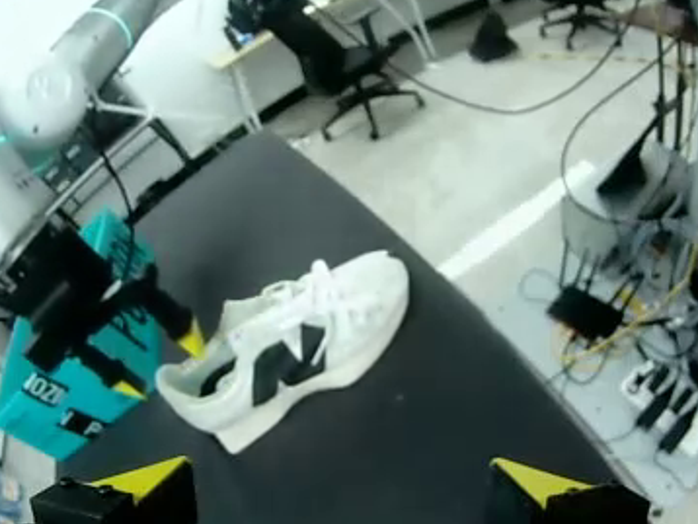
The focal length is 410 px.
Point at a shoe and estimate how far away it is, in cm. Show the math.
Pixel: (295, 341)
Opposite edges: (176, 411), (406, 272)
Size in pixels = √((406 - 176)² + (411 - 272)²) = 269 px
True size ≈ 27.6 cm
Distance = focal length × true size / size in pixels = 410 × 27.6 / 269 = 42.1 cm
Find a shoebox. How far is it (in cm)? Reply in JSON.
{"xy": [61, 410], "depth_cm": 51.1}
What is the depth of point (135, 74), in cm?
245.2
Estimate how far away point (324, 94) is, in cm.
214.0
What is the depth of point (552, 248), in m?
1.294
